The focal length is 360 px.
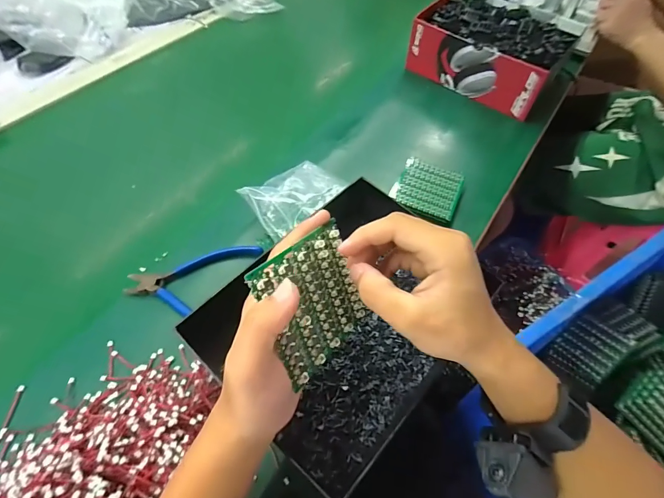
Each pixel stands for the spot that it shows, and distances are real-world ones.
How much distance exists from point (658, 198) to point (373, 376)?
833mm

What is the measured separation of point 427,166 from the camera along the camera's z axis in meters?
0.50

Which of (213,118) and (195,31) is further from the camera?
(213,118)

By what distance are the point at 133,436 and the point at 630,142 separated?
1038 mm

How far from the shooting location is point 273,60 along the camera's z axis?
0.91m

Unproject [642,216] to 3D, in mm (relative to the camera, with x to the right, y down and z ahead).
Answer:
(703, -73, 782)

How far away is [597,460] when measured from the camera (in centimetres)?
28.2

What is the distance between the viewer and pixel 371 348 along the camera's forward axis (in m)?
0.34

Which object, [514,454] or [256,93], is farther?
[256,93]

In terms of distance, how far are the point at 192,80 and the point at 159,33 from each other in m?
0.10

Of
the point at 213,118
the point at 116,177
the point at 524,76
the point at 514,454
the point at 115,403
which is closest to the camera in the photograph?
the point at 514,454

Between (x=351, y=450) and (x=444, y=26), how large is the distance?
0.67 m

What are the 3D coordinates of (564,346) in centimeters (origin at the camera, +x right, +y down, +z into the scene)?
(35.7, 15.0, 54.1)

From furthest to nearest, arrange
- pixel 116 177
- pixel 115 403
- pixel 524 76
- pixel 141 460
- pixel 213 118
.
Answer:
pixel 213 118 → pixel 116 177 → pixel 524 76 → pixel 115 403 → pixel 141 460

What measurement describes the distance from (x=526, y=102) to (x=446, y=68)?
0.15 m

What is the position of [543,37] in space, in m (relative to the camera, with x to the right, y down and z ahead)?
(0.342, -0.341, 0.560)

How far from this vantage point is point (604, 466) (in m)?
0.28

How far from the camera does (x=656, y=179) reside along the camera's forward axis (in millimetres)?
752

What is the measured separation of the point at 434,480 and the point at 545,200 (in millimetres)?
799

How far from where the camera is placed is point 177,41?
0.78 meters

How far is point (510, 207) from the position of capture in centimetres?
101.0

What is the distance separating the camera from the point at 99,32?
0.69 m

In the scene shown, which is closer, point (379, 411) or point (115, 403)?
point (379, 411)
